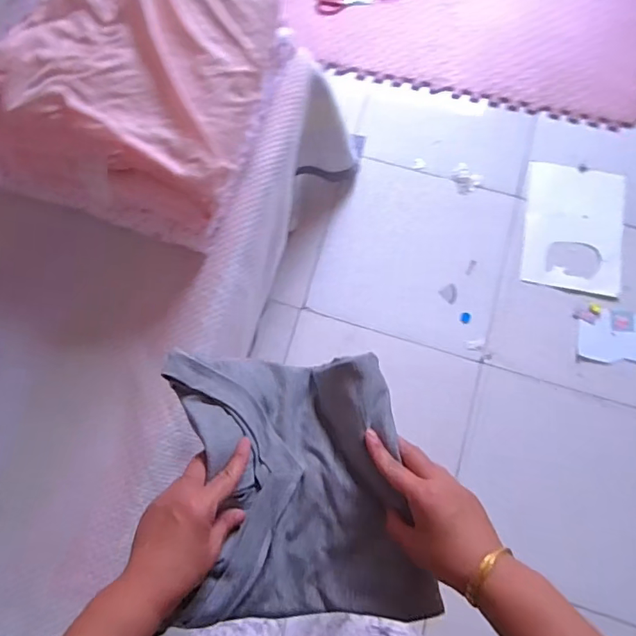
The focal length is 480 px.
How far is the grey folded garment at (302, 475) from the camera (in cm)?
50.9
